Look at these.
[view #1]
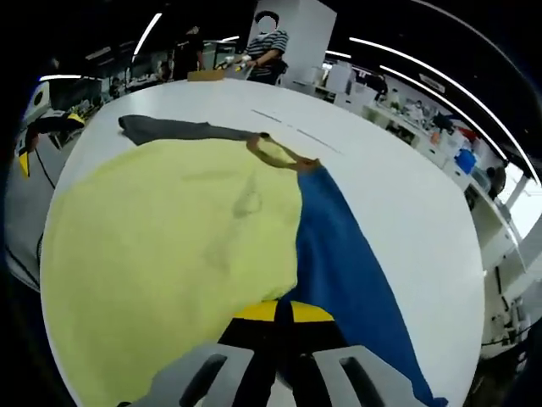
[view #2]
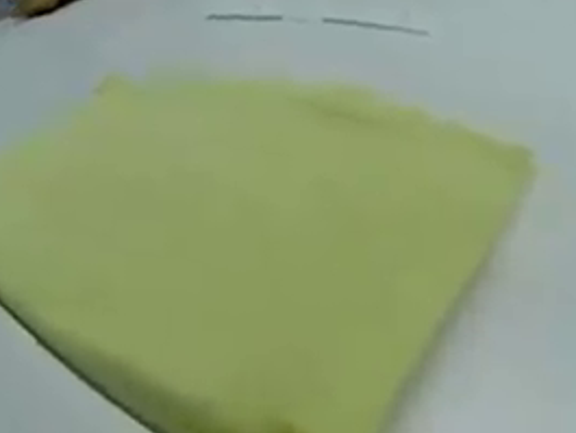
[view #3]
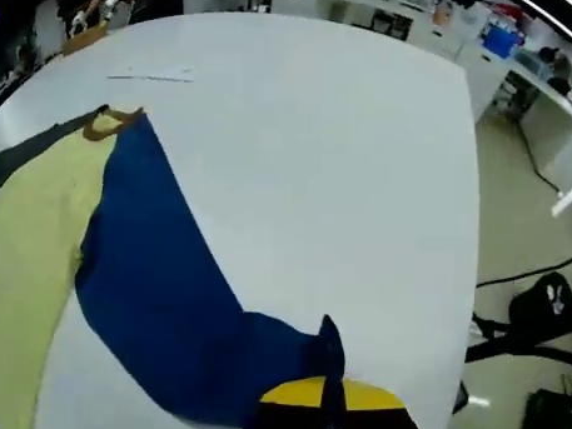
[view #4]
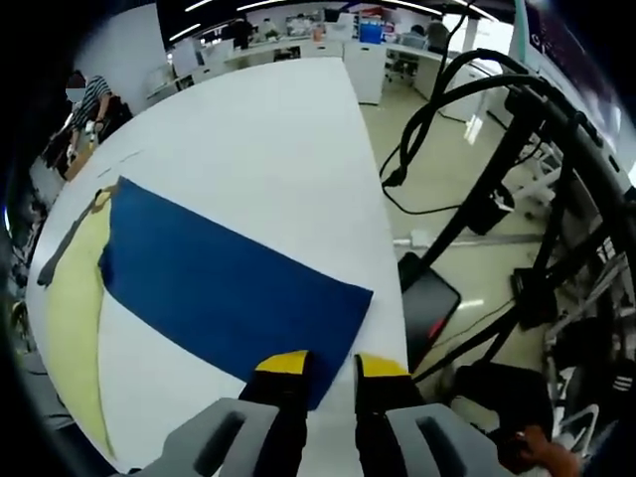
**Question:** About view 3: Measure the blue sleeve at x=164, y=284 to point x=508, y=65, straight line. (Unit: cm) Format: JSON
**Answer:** {"value_cm": 232.0}

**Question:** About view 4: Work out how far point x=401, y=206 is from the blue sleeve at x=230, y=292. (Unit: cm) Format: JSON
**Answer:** {"value_cm": 118.0}

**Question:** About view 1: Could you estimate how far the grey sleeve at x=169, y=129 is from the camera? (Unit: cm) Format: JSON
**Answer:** {"value_cm": 30.0}

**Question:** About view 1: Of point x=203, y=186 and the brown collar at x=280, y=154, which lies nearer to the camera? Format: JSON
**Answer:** {"value": "point x=203, y=186"}

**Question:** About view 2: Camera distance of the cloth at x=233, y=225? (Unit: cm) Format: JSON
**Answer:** {"value_cm": 20.5}

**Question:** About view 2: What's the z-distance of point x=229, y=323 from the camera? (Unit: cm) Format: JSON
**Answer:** {"value_cm": 16.1}

